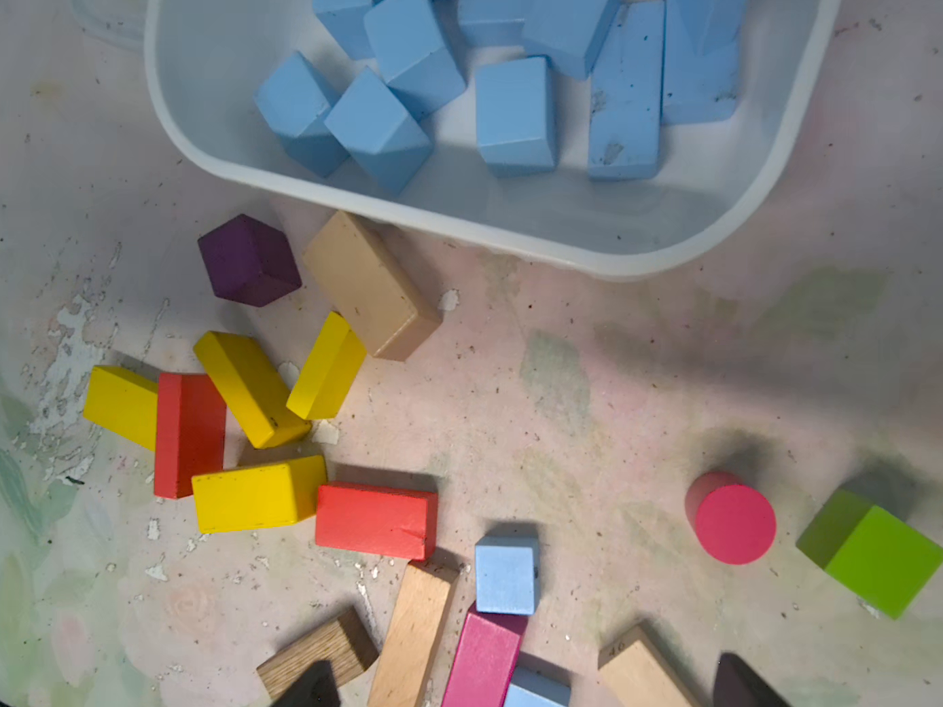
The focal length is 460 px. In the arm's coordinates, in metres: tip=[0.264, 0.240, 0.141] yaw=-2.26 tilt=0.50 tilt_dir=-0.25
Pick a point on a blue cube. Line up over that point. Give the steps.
Blue cube: at (415, 58)
Where the gripper would land: (578, 522)
Offset right in the image ≈ -0.066 m
Offset up in the image ≈ 0.189 m
Image right, in the arm's axes = (cos(yaw), sin(yaw)) = (cos(-2.26), sin(-2.26)) = (-0.636, -0.772)
Image up, in the arm's axes = (-sin(yaw), cos(yaw)) = (0.772, -0.636)
Move = offset right × image right + offset up × image up = -0.066 × (-0.636, -0.772) + 0.189 × (0.772, -0.636) = (0.188, -0.069) m
Goal = tip + move = (0.264, 0.240) + (0.188, -0.069) = (0.452, 0.171) m
Distance to move = √(0.188² + (-0.069)²) = 0.200 m
Lined up to begin with (within 0.02 m)? 0.200 ≥ 0.02, so no
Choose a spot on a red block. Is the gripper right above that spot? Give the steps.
Red block: at (369, 519)
Where the gripper would land: (578, 522)
Offset right in the image ≈ -0.100 m
Offset up in the image ≈ -0.001 m
Image right, in the arm's axes = (cos(yaw), sin(yaw)) = (cos(-2.26), sin(-2.26)) = (-0.636, -0.772)
Image up, in the arm's axes = (-sin(yaw), cos(yaw)) = (0.772, -0.636)
Move = offset right × image right + offset up × image up = -0.100 × (-0.636, -0.772) + (-0.001) × (0.772, -0.636) = (0.063, 0.078) m
Goal = tip + move = (0.264, 0.240) + (0.063, 0.078) = (0.327, 0.318) m
Distance to move = √(0.063² + 0.078²) = 0.100 m
Lined up (within 0.02 m)? 0.100 ≥ 0.02, so no
